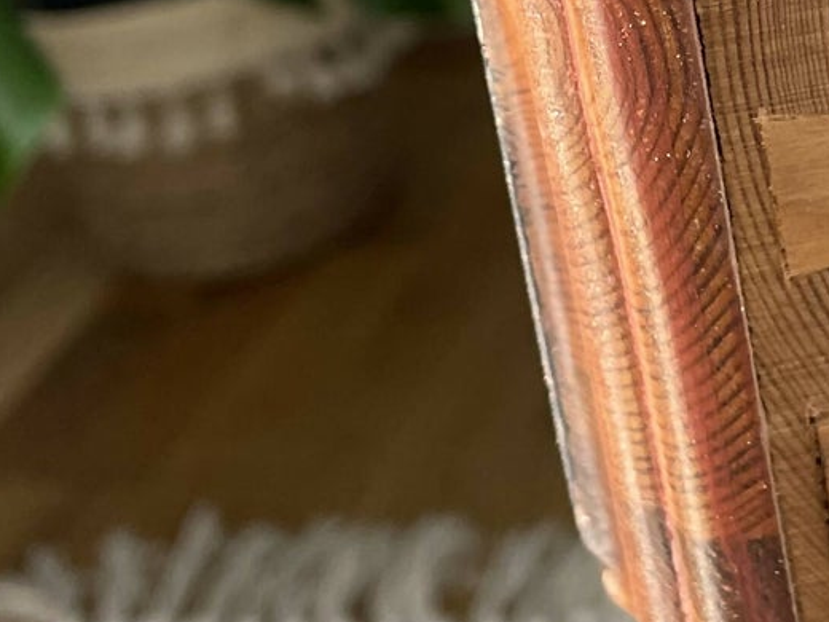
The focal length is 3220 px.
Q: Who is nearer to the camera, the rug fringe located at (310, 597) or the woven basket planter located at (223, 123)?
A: the rug fringe
